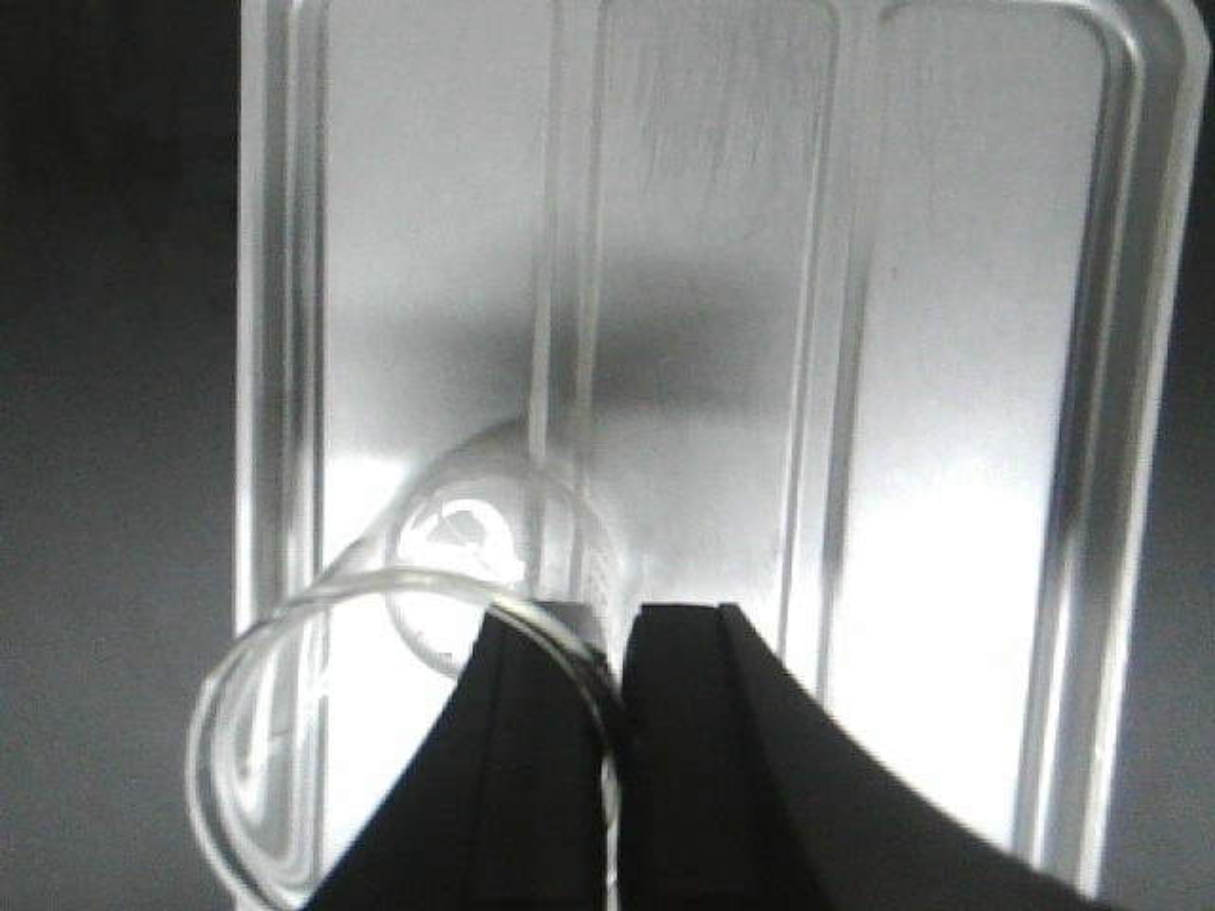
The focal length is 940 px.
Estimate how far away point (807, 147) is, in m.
0.152
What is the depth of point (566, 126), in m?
0.152
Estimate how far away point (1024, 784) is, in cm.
16.5
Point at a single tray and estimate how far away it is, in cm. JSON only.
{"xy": [950, 380], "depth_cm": 15.7}
